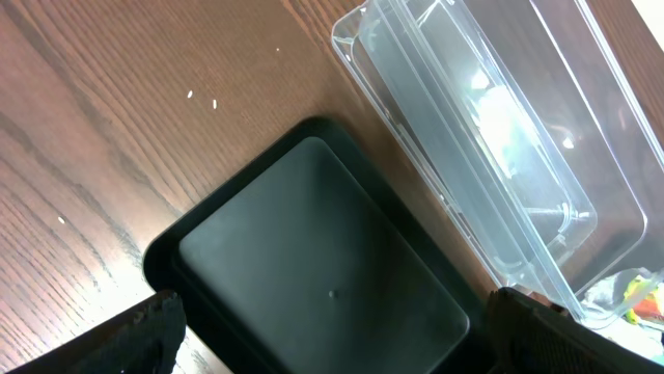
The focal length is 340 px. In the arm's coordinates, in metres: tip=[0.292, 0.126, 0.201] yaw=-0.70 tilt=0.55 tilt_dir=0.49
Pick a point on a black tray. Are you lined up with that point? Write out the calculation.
Black tray: at (314, 279)
Going straight down, the gripper lands at: (279, 238)
Gap right in the image: about 0.032 m
Gap up in the image: about -0.037 m
Image right, in the arm's axes = (cos(yaw), sin(yaw)) = (cos(-0.70), sin(-0.70)) = (0.765, -0.644)
Image up, in the arm's axes = (-sin(yaw), cos(yaw)) = (0.644, 0.765)
Move = gap right * image right + gap up * image up = 0.032 * (0.765, -0.644) + (-0.037) * (0.644, 0.765) = (0.001, -0.049) m
New position = tip + move = (0.292, 0.126) + (0.001, -0.049) = (0.293, 0.077) m
Distance to move = sqrt(0.001^2 + (-0.049)^2) = 0.049 m
Lined up (within 0.02 m)? 0.049 >= 0.02, so no
